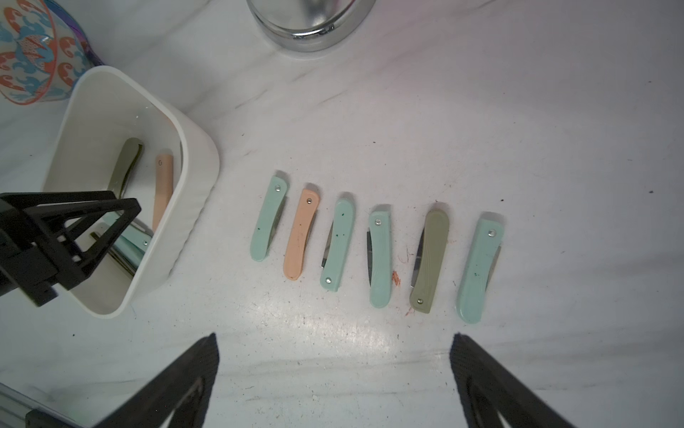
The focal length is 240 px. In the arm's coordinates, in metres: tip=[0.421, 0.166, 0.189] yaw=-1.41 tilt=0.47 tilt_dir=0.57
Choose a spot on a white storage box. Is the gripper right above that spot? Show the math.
White storage box: pixel (115, 112)
Spot straight below the gripper: (365, 257)
Offset right in the picture ≈ -0.300 m
Offset up in the picture ≈ 0.157 m
Picture right, in the arm's axes = (cos(yaw), sin(yaw)) = (cos(-1.41), sin(-1.41)) = (0.160, -0.987)
Picture up, in the arm's axes = (-sin(yaw), cos(yaw)) = (0.987, 0.160)
Move = offset right × picture right + offset up × picture up = -0.300 × (0.160, -0.987) + 0.157 × (0.987, 0.160) = (0.107, 0.321) m
Goal = tip + move = (0.421, 0.166) + (0.107, 0.321) = (0.528, 0.487) m
Distance to move = √(0.107² + 0.321²) = 0.338 m
Lined up (within 0.02 m)? 0.338 ≥ 0.02, so no
